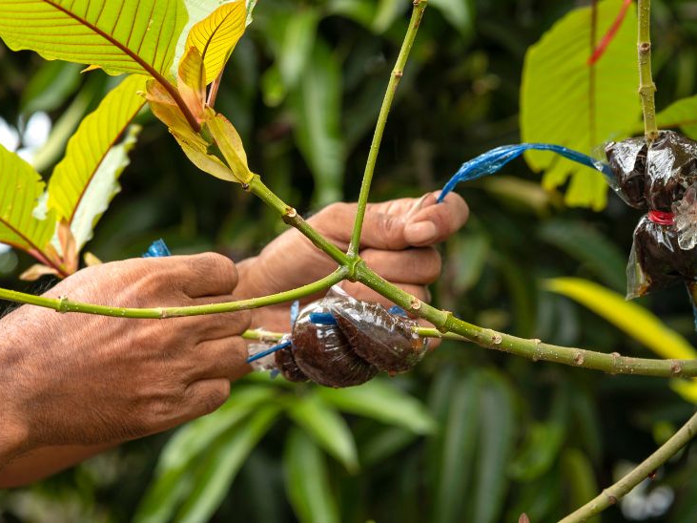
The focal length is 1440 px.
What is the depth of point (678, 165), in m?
0.642
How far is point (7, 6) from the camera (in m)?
0.616
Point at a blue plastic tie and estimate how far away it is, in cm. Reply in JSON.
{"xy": [510, 155], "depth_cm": 68.2}
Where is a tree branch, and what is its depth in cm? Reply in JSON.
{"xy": [147, 313], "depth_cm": 61.8}
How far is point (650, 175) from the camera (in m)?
0.649
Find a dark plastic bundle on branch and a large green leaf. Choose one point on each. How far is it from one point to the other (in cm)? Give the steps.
Dark plastic bundle on branch: at (349, 343), depth: about 68.0 cm
Large green leaf: at (576, 101), depth: about 81.5 cm
Difference in the image plane: about 18.7 cm
Depth difference = 81.5 - 68.0 = 13.5 cm
Distance = sqrt(difference in the image plane^2 + depth difference^2) = sqrt(18.7^2 + 13.5^2) = 23.1 cm
